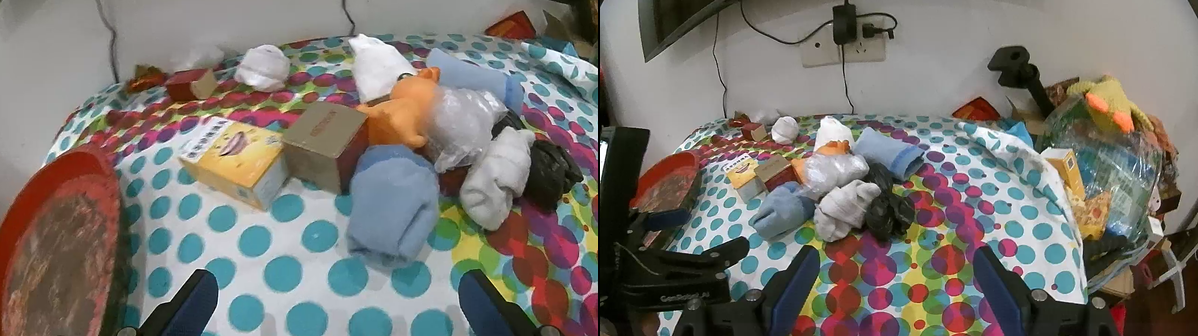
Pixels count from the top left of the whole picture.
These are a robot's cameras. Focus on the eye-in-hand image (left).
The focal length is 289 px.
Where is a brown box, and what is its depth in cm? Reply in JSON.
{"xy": [326, 140], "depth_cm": 18.1}
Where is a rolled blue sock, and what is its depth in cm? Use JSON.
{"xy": [394, 208], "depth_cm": 14.5}
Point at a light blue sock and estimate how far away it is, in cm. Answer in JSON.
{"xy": [476, 77], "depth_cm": 22.5}
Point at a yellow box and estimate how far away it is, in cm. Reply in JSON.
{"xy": [237, 161], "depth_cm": 19.6}
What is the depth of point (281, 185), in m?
0.214
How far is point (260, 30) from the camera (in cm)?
34.2
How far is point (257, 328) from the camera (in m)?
0.154
